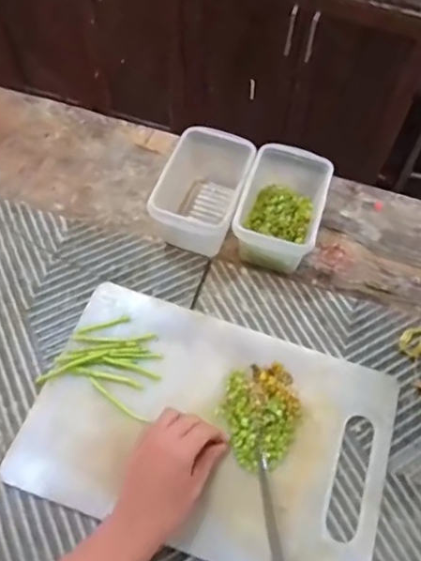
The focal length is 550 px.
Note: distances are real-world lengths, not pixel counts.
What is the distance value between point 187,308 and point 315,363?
178 millimetres

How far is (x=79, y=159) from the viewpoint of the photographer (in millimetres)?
850

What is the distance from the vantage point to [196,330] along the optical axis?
0.710 meters

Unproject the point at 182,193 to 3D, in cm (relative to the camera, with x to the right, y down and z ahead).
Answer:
(-4.1, -13.1, 81.0)

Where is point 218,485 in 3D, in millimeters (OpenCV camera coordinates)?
(10, 219, 625)

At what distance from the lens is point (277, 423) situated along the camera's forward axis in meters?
0.642

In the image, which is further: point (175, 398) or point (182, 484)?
point (175, 398)

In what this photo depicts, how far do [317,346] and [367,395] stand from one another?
0.082m

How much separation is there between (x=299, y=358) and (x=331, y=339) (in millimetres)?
49

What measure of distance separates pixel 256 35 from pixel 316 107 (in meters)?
0.258

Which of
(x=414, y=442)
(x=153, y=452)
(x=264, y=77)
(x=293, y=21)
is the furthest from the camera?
(x=264, y=77)

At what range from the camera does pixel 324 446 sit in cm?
64.4

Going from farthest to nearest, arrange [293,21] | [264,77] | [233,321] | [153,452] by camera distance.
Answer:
[264,77] > [293,21] > [233,321] > [153,452]

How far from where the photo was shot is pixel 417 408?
0.659 metres

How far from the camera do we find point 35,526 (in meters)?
0.619

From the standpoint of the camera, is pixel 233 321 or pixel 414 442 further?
pixel 233 321

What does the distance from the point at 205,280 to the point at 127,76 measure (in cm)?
118.3

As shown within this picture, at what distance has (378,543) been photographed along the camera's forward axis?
599mm

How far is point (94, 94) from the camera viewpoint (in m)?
1.766

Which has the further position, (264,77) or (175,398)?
(264,77)

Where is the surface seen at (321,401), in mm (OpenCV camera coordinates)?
(133, 143, 666)

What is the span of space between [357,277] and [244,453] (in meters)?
0.280

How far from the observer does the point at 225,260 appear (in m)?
0.762
